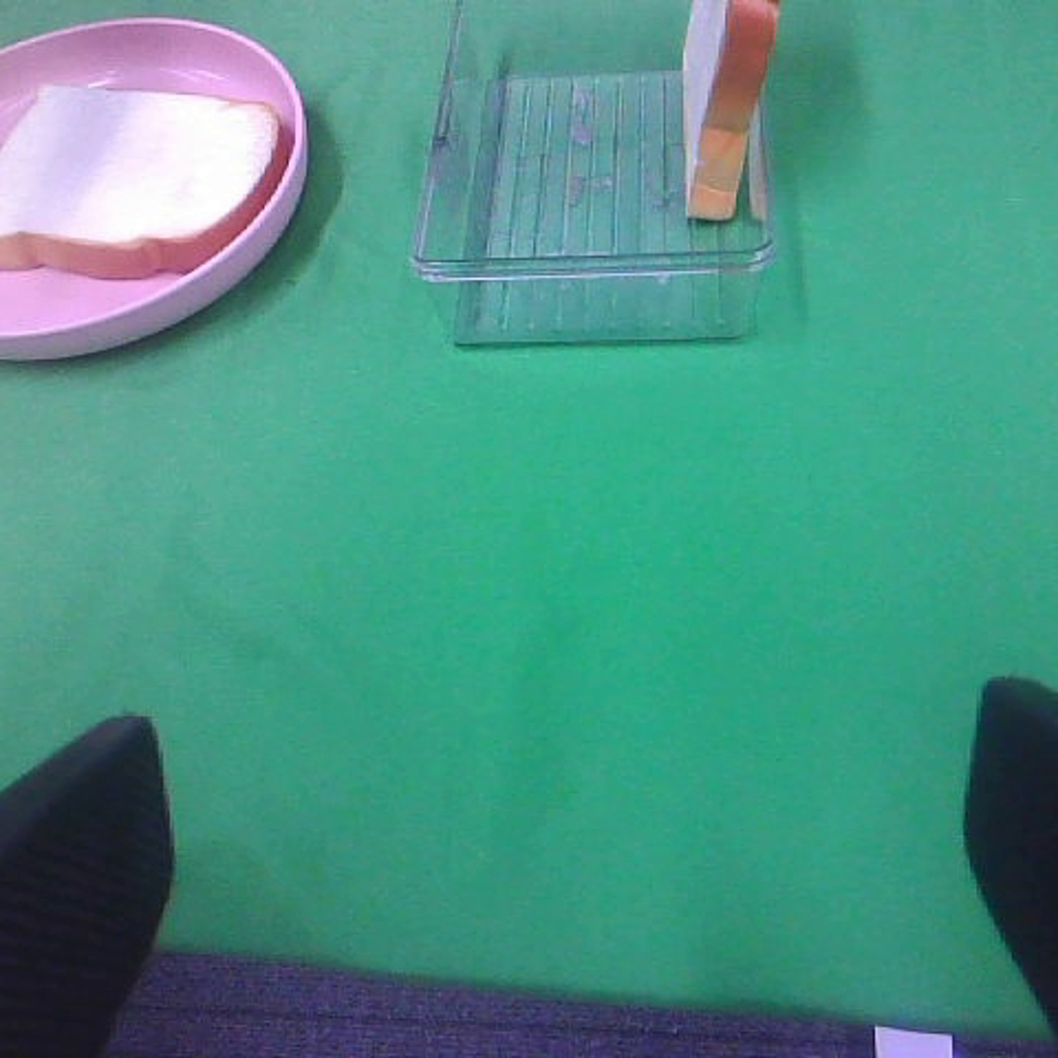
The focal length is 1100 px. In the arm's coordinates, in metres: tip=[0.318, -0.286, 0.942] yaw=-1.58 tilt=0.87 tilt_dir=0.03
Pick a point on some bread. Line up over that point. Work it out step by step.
Bread: pixel (113, 186)
Spot straight below the gripper: (564, 971)
Gap right in the image: about -0.184 m
Gap up in the image: about 0.303 m
Image right, in the arm's axes = (cos(yaw), sin(yaw)) = (cos(-1.58), sin(-1.58)) = (-0.009, -1.000)
Image up, in the arm's axes = (-sin(yaw), cos(yaw)) = (1.000, -0.009)
Move = gap right * image right + gap up * image up = -0.184 * (-0.009, -1.000) + 0.303 * (1.000, -0.009) = (0.305, 0.181) m
Target = tip + move = (0.318, -0.286) + (0.305, 0.181) = (0.623, -0.105) m
Distance to move = sqrt(0.305^2 + 0.181^2) = 0.355 m
Lined up before the move (within 0.02 m)? 0.355 >= 0.02, so no
